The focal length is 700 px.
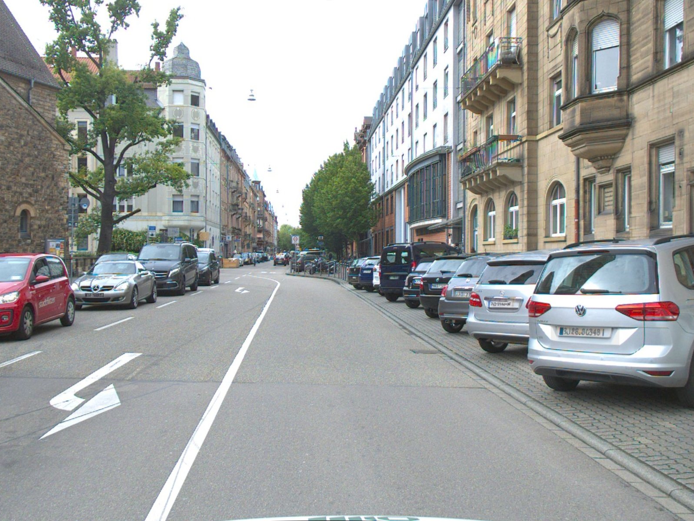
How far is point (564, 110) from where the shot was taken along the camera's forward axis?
2148 cm

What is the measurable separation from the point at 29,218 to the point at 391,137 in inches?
1618

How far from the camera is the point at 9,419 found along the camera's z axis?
21.0 feet

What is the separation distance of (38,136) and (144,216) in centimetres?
3698

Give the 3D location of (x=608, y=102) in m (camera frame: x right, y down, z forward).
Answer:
(7.35, -4.23, 19.87)

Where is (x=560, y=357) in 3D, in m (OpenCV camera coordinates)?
(2.23, 0.96, 7.39)

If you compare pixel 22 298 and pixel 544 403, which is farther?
pixel 22 298

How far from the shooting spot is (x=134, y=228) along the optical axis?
72.4 meters

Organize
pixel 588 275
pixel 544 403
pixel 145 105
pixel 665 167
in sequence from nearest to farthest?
pixel 544 403
pixel 588 275
pixel 665 167
pixel 145 105

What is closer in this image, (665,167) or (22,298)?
(22,298)

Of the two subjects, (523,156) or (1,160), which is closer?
(523,156)

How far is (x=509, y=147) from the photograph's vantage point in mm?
29035

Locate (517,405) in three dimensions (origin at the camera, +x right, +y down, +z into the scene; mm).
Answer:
(1853, 1503, 7694)

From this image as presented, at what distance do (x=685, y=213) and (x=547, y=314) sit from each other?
11025 mm

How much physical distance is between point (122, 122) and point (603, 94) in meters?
44.4

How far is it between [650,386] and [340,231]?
69.2 m

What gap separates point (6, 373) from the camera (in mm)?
8646

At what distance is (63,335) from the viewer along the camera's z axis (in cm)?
1276

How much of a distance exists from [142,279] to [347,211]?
4877 cm

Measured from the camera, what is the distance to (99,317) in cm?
1682

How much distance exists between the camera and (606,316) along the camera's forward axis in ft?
22.2

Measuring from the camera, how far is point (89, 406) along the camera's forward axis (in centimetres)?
704

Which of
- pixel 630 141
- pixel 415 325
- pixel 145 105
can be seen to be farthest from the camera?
pixel 145 105
